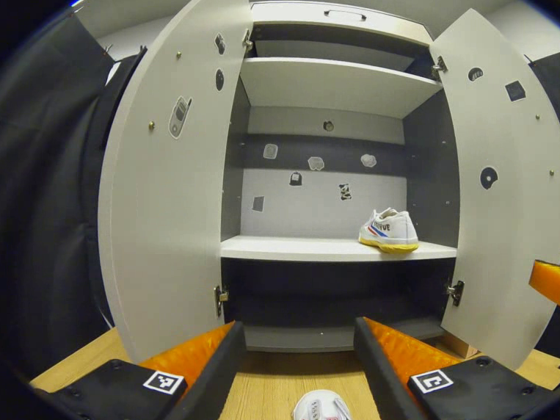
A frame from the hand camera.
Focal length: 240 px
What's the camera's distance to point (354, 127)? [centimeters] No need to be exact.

67 cm

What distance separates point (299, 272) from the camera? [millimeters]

658 mm

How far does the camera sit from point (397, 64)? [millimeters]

528 mm

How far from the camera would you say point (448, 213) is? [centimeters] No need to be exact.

43 cm

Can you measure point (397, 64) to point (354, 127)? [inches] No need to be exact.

12 in

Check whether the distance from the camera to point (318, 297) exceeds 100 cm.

No

